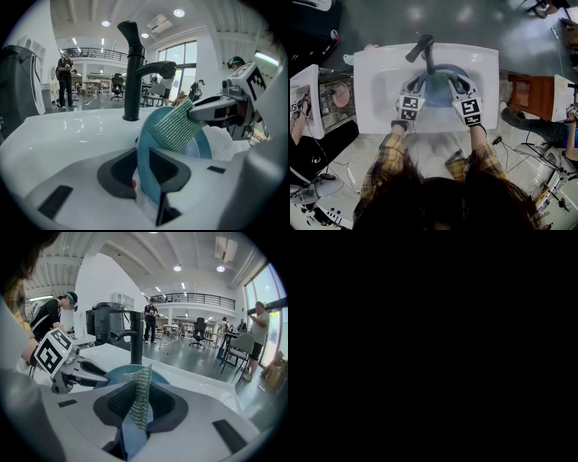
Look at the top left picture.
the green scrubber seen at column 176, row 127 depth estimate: 12.7 centimeters
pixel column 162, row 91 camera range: 155.8 centimeters
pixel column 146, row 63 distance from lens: 534.3 centimeters
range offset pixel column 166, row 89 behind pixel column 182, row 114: 187.1 centimeters
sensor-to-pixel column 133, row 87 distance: 14.4 centimeters
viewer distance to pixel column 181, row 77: 350.2 centimeters
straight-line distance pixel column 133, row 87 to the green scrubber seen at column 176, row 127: 12.6 centimeters
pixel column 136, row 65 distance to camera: 12.7 centimeters
